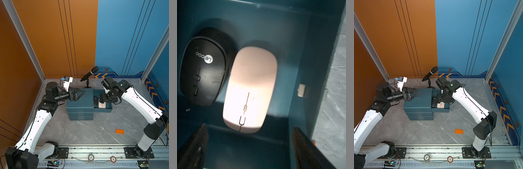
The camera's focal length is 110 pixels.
<question>Say whether the black mouse at [202, 70] is left of the gripper. True or false?</question>
<answer>true</answer>
<question>Robot self-check: advance 3 cm in gripper direction; still short of the black mouse at [202, 70]? True or false?</question>
<answer>true</answer>
